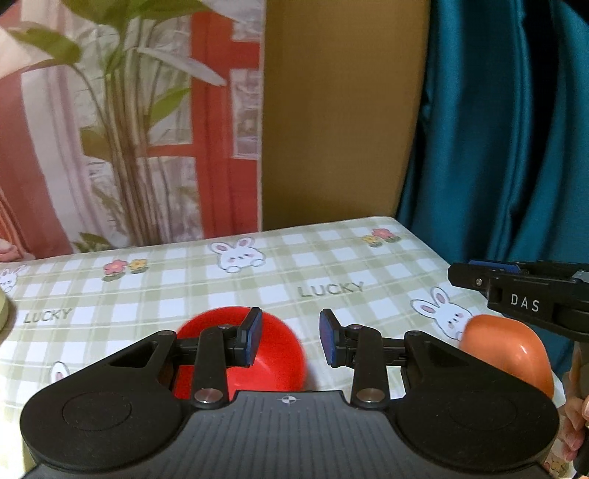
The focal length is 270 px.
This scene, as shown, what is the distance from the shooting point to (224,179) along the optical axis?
1.389 ft

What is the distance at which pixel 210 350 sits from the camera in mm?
81

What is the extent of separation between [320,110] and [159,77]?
10.31 inches

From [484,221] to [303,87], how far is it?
1.419 feet

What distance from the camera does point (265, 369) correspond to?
0.261m

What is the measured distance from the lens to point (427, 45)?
38.8cm

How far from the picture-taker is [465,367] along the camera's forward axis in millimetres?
62

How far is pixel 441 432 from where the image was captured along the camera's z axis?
0.041 meters

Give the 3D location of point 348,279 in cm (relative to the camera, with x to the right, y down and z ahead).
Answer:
(8.9, 4.9, 41.3)

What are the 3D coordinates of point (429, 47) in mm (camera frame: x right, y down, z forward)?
(279, -399, 389)

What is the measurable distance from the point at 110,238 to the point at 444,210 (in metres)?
0.638

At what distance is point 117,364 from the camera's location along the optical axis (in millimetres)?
67

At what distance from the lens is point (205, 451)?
0.040 metres

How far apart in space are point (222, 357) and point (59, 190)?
45.8cm

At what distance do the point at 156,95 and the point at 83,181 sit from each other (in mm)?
180

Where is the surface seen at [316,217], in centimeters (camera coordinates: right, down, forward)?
(5.2, -5.6, 53.3)

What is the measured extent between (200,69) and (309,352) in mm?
402

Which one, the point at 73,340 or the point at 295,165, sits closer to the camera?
the point at 73,340

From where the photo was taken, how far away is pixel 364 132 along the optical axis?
0.460 meters
